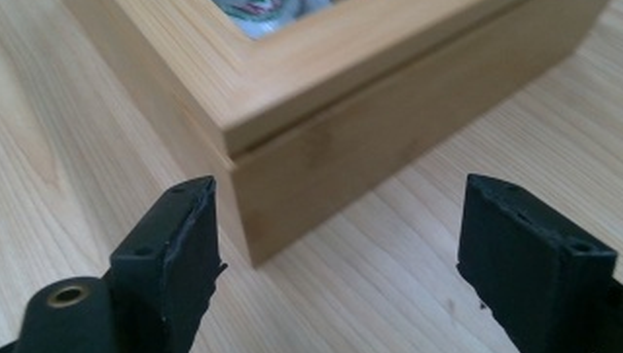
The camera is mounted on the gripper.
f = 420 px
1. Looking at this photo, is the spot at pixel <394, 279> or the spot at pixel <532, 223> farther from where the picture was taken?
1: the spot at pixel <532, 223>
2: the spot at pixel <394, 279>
2
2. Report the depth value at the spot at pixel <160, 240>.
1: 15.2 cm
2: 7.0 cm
2
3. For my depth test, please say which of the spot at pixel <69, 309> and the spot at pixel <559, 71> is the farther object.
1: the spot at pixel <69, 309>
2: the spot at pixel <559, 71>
2
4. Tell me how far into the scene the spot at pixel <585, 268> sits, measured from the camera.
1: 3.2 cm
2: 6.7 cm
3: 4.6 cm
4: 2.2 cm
2
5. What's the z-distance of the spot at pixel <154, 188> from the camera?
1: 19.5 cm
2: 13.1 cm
1
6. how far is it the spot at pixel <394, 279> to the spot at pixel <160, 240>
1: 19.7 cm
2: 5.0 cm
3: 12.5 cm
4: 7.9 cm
3
